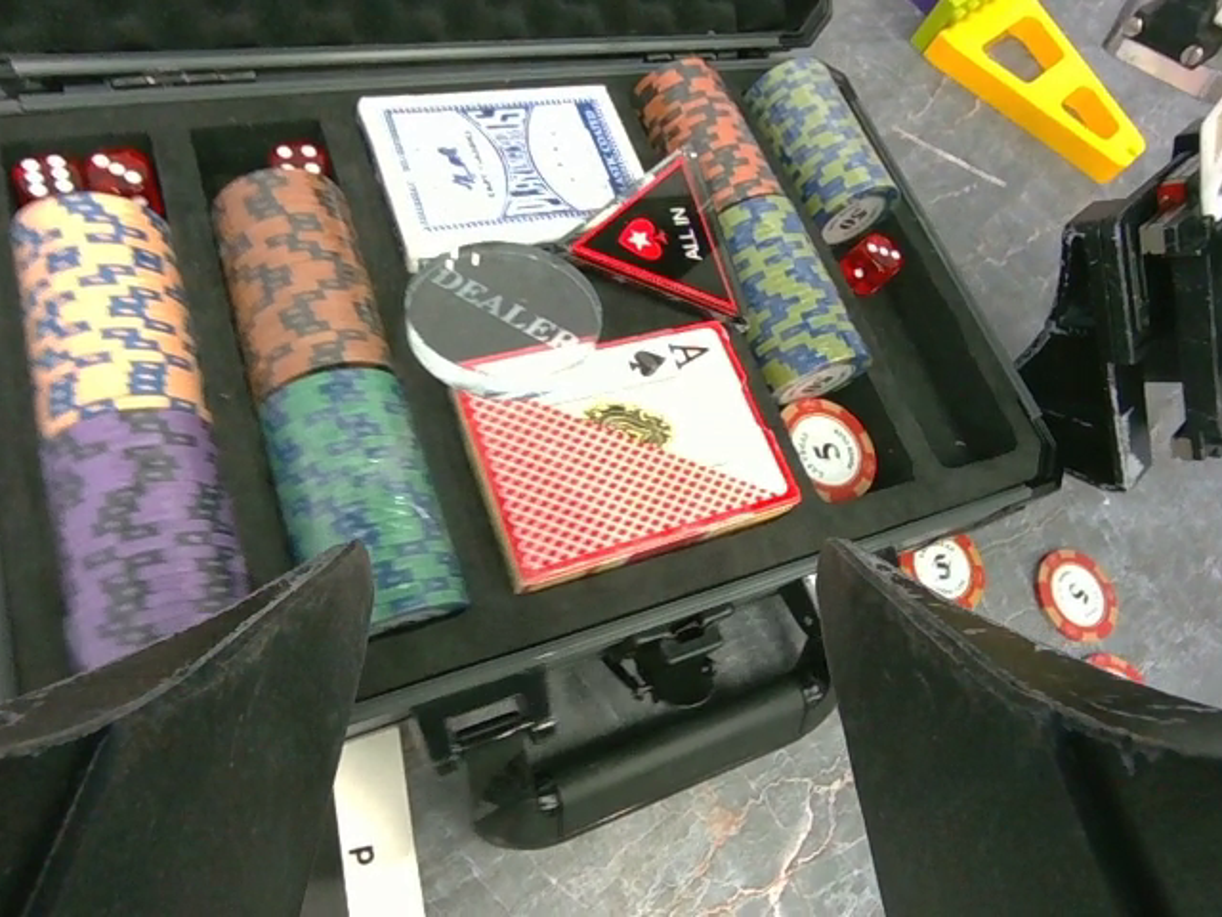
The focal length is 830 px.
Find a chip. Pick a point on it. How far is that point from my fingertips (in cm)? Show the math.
Where the fingertips would meet: pixel (593, 565), depth ≈ 14.9 cm
Chip: pixel (1077, 600), depth ≈ 34.5 cm
Forward = object depth − fingertip depth = 34.5 − 14.9 = 19.6 cm
Right of the fingertips ≈ 20.0 cm
Down from the fingertips ≈ 4.0 cm
Straight-line distance = √(forward² + right² + down²) = √(19.6² + 20.0² + 4.0²) = 28.3 cm
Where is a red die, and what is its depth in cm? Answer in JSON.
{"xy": [117, 167], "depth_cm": 24.8}
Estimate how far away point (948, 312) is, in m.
0.32
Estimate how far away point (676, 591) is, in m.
0.23
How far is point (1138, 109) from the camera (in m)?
0.51
